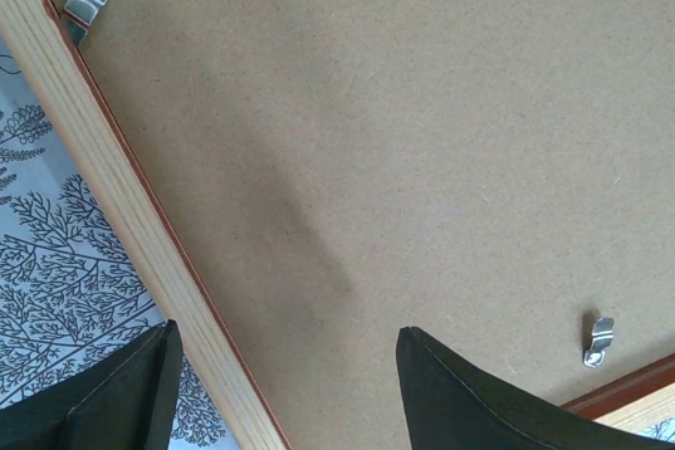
### Along the approach axis only, how far from the fingertips to the small metal clip located at (602, 327) (cm)? Leave out the unit.
2.7

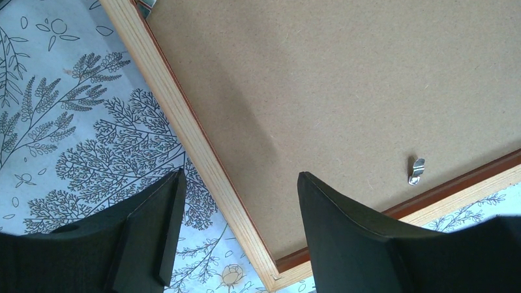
### Along the approach axis only, how far from the fingertips to the small metal clip located at (420, 162) (cm)? Leave out the unit.
3.0

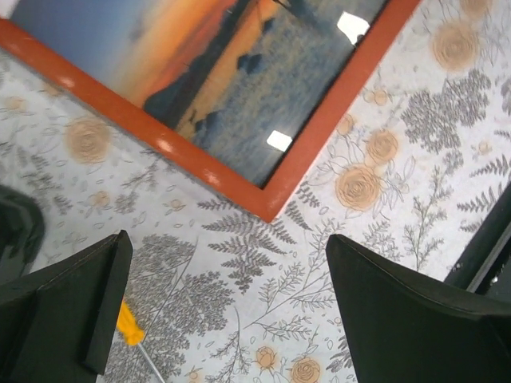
### Along the approach axis only, how far from the fingertips to the yellow-handled screwdriver located at (127, 326) (cm)? Leave out the unit.
2.0

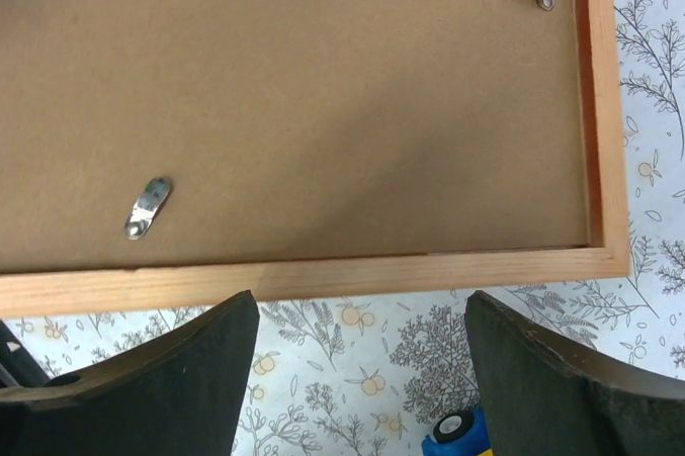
### Along the approach axis only, how far from the fingertips to the brown backing board located at (434, 118) (cm)? Leave out the unit.
6.5

